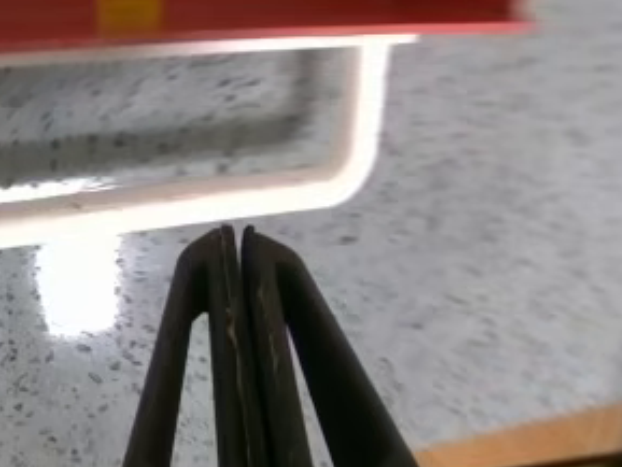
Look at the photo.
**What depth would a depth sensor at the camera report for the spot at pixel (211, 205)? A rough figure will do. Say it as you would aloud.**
One hundred ninety-six millimetres.

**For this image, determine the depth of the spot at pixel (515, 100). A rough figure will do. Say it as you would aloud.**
Two hundred eighty-two millimetres.

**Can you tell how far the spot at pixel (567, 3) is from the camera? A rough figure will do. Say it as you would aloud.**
Two hundred seventy-eight millimetres.

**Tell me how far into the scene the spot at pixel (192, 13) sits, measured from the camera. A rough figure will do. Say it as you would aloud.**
Two hundred ten millimetres.

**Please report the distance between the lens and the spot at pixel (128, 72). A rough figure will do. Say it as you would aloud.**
Two hundred seven millimetres.

